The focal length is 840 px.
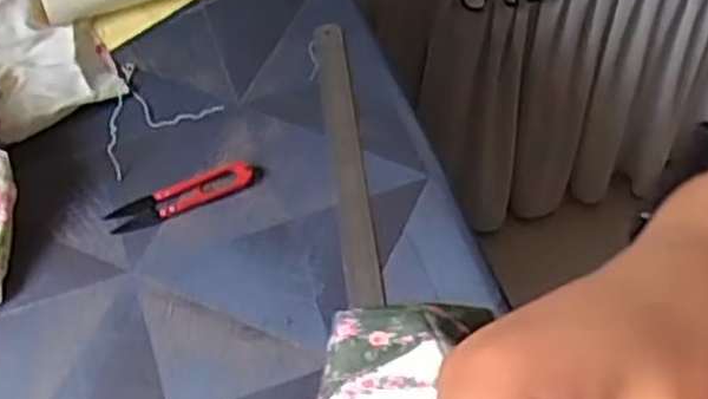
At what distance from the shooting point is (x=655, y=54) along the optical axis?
125.6 cm

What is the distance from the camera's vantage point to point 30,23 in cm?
75.6

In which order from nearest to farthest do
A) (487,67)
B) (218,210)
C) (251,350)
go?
(251,350)
(218,210)
(487,67)

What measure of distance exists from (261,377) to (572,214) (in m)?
1.003

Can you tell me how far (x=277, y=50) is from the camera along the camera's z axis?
0.760 metres

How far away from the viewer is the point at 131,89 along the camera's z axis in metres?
0.735

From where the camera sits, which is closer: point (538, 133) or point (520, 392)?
point (520, 392)

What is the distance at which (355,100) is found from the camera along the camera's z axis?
0.733 m

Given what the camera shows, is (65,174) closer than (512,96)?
Yes

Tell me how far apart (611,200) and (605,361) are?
1.332 metres

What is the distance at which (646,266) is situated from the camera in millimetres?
224

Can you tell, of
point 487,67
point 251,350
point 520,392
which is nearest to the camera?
point 520,392

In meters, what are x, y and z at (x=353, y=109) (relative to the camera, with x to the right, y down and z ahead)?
(0.000, -0.078, 0.728)

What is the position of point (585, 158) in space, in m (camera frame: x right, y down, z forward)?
(0.396, -0.069, 1.423)

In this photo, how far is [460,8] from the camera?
1125 mm

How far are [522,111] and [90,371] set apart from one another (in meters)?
0.883

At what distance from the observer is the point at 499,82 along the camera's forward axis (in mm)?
1258

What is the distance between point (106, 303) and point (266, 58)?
0.264m

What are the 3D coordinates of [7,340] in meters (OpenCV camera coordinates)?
(-0.255, 0.104, 0.622)

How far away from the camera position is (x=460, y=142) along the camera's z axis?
4.448ft

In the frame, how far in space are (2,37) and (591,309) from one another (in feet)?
2.221

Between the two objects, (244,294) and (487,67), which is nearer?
(244,294)

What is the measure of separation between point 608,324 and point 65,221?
558 millimetres
